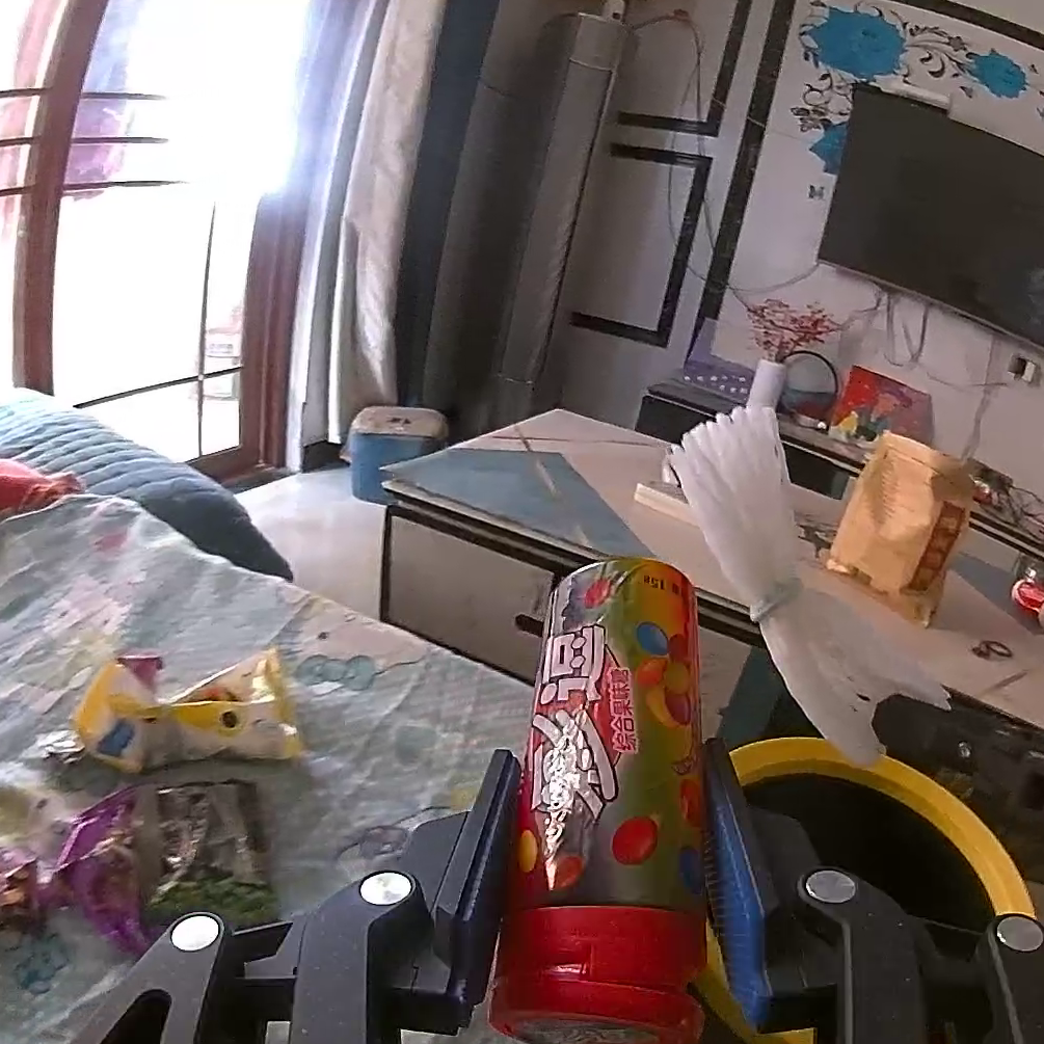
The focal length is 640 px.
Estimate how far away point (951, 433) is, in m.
2.032
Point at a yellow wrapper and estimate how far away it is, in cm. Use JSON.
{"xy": [186, 721], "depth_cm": 24.2}
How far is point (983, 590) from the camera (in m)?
1.136
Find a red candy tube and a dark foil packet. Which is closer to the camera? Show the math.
Red candy tube: pixel (614, 778), depth: about 9.8 cm
Dark foil packet: pixel (207, 851), depth: about 20.1 cm
Compare the depths: 9.8 < 20.1
Answer: red candy tube
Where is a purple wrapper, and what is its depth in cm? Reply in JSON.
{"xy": [103, 861], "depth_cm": 16.7}
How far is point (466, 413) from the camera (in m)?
2.322
